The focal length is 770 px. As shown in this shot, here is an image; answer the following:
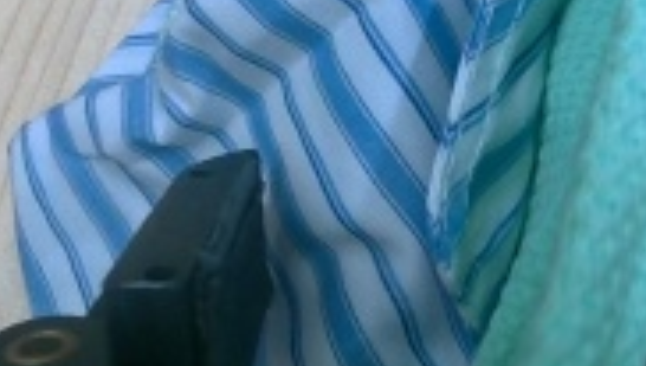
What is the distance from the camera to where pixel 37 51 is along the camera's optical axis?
148mm

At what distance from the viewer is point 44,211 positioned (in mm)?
117

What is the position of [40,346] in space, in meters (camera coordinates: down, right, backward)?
(0.016, -0.027, -0.075)

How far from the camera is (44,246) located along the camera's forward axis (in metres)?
0.117

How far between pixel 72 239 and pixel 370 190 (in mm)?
48

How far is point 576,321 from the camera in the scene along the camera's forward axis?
7.4 cm

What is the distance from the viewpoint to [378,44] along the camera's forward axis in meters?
0.101

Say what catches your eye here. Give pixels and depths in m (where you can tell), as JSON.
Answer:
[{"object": "blue-striped cloth", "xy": [346, 119], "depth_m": 0.095}, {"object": "mint-green cloth", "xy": [630, 332]}]

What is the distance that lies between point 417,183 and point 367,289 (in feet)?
0.056

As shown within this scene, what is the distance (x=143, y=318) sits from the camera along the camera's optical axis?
7.5cm

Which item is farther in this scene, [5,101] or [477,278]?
[5,101]

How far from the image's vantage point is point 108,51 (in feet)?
0.481

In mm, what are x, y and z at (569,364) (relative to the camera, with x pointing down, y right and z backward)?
(18, 24, -73)

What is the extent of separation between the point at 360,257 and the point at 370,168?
0.012 meters

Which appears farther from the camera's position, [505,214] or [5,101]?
[5,101]

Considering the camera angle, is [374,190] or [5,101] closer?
[374,190]

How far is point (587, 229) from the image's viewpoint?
7.5cm
